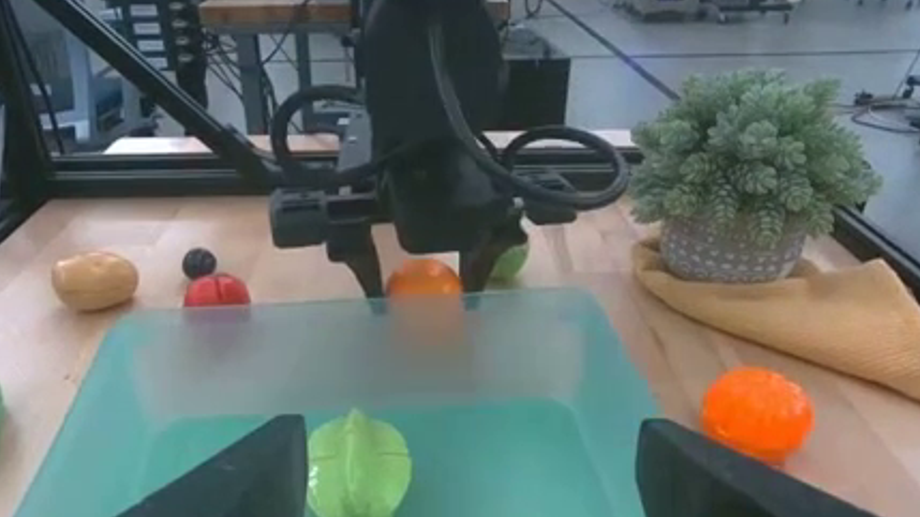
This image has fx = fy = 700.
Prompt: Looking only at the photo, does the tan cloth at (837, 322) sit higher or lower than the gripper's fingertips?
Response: Higher.

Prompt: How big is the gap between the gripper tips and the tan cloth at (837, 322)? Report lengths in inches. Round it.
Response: 16 inches.

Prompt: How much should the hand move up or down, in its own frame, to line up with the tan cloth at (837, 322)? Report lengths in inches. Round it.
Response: Down 3 inches.

